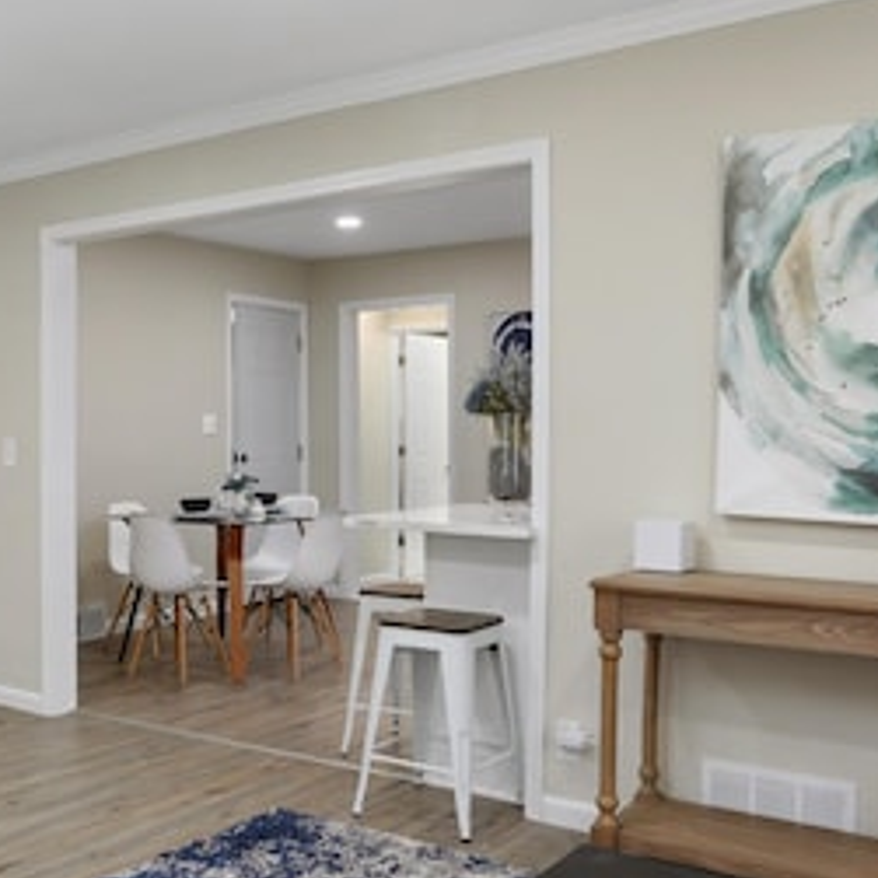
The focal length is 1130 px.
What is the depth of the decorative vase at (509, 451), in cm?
461.7
